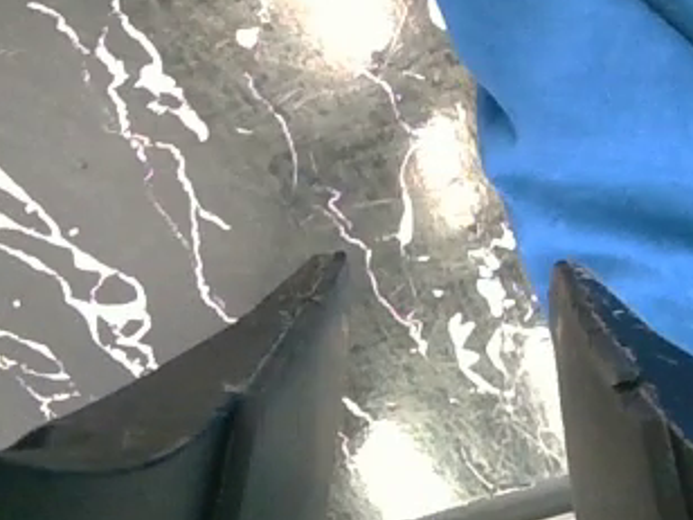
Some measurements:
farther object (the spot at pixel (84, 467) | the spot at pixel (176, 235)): spot at pixel (176, 235)
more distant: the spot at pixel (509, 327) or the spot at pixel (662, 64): spot at pixel (509, 327)
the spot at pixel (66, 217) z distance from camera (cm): 28.7
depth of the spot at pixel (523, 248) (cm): 25.7
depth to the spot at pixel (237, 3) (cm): 23.6
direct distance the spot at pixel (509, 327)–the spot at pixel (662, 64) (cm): 11.6
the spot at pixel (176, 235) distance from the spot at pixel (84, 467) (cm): 23.9
